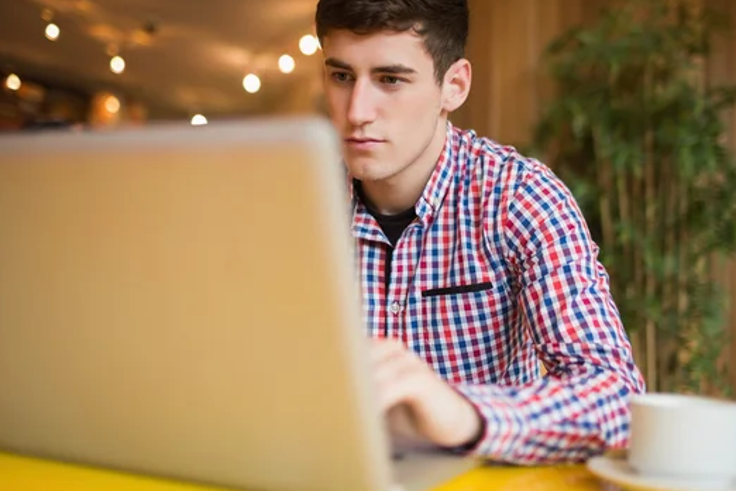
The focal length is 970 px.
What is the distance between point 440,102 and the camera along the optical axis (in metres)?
1.77

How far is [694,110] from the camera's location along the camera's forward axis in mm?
3905

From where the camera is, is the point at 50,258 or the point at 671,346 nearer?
the point at 50,258

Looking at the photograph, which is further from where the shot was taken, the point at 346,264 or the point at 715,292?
the point at 715,292

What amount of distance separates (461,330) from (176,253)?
99 cm

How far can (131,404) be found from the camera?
2.54 feet

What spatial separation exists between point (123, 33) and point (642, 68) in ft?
16.3

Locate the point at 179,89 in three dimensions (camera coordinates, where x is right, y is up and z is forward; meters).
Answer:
(-2.08, 1.72, 10.77)

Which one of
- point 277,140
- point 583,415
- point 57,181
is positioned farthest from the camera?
point 583,415

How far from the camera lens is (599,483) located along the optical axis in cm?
90

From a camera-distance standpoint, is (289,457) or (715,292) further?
(715,292)

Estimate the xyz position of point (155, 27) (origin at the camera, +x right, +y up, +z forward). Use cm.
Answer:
(-168, 172, 770)

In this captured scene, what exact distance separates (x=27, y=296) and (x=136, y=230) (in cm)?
14

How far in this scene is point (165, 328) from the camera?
0.73 m

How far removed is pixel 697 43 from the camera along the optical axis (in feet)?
13.3

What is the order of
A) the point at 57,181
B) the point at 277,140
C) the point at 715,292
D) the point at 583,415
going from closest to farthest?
the point at 277,140, the point at 57,181, the point at 583,415, the point at 715,292

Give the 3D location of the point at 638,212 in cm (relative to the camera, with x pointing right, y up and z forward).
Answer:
(116, 14, 416)

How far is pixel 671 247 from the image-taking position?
408cm

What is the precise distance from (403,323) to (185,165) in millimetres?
1032

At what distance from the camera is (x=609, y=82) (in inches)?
164

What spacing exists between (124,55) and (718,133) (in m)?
6.37

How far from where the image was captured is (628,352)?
1225 mm

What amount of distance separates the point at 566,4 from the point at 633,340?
1.64m
